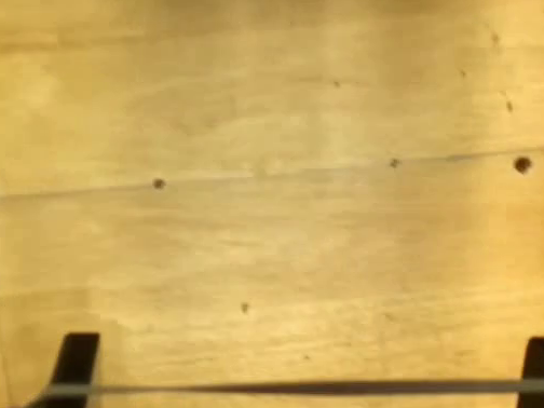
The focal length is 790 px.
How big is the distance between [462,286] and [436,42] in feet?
0.444

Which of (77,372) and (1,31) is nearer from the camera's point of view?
(77,372)

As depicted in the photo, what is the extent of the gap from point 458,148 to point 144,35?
0.175 metres

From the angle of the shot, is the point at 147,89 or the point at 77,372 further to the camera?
the point at 147,89

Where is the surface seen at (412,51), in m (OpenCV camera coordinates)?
(0.070, -0.077, 0.420)

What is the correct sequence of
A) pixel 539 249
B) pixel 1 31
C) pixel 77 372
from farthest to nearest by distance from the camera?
pixel 539 249 > pixel 1 31 > pixel 77 372

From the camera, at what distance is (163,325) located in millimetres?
445

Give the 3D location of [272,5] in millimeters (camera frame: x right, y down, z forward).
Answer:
(-1, -99, 406)

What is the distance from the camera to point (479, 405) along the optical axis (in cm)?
47.6

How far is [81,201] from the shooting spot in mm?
418

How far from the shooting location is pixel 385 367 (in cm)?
46.5

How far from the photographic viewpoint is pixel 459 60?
42.4cm

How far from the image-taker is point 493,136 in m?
0.437

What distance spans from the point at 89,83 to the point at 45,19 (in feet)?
0.124

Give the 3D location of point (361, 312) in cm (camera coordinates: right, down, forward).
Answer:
(4.9, 6.2, 45.6)

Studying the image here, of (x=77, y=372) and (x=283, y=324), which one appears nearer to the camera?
(x=77, y=372)

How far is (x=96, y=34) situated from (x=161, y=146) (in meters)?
0.066

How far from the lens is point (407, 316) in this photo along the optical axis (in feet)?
1.508

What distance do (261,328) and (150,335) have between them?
2.50 inches

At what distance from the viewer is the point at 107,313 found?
0.439 m

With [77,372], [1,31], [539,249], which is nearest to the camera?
[77,372]

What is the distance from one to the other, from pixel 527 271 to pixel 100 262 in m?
0.237

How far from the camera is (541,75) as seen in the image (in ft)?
1.415
